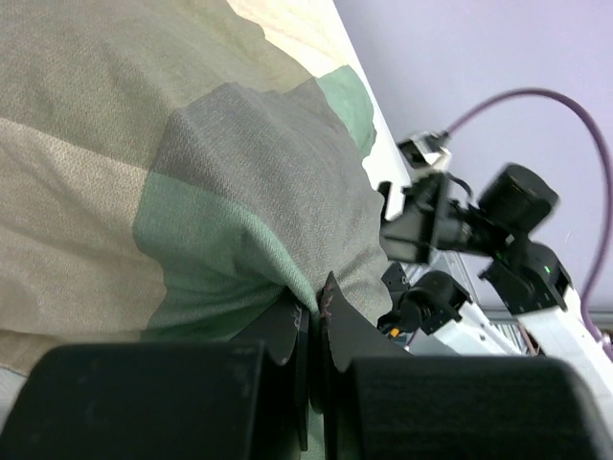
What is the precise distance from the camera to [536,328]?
0.438 metres

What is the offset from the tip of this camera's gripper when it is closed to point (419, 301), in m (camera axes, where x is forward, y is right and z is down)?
(0.393, 0.155, 0.084)

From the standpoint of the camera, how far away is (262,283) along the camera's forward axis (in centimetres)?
12.7

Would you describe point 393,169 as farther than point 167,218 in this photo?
Yes

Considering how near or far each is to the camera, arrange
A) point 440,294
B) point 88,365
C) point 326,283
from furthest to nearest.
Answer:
point 440,294, point 326,283, point 88,365

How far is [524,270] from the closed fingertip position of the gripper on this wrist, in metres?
0.366

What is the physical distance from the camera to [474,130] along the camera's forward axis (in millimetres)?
705

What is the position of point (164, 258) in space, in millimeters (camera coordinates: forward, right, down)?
(137, -54, 10)

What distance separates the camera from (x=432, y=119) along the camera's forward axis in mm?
736

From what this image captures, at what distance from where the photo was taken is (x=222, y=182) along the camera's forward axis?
126 millimetres

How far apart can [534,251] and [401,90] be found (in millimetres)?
437

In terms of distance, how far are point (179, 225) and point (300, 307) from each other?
55 millimetres

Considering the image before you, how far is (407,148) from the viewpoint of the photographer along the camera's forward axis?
45.6 cm

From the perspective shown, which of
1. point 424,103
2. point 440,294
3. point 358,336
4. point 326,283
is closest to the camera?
point 358,336

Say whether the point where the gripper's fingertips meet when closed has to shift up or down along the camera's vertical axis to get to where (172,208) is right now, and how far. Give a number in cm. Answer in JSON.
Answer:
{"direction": "up", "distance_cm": 2.7}

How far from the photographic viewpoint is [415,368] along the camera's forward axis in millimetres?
33

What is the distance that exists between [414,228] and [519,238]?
0.137 m

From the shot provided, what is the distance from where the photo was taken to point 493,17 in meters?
0.599

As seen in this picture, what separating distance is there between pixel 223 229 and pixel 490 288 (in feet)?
2.851

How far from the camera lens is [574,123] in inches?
23.85

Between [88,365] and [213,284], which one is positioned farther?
[213,284]

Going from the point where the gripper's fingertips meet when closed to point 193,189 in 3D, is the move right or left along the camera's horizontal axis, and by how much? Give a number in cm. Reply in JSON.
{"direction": "left", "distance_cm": 4.1}

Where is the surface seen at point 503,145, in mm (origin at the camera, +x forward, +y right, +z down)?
(689, 356, -158)

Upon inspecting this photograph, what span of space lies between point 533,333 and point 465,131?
0.416m

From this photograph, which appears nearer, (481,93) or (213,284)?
(213,284)

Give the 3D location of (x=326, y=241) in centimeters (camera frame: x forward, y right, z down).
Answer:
(13.7, 0.5, 0.4)

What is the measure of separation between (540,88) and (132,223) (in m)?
0.689
